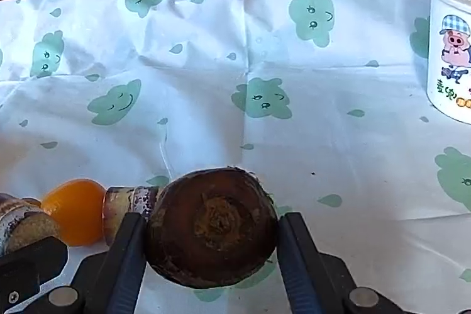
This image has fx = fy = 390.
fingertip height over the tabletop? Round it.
5 cm

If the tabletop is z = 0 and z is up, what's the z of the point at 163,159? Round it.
0 cm

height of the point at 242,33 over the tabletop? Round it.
2 cm

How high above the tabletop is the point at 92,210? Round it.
2 cm

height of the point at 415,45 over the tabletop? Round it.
2 cm

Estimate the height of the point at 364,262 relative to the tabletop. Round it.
0 cm

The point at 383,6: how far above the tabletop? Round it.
5 cm

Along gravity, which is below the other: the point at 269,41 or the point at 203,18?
The point at 269,41

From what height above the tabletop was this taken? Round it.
16 cm

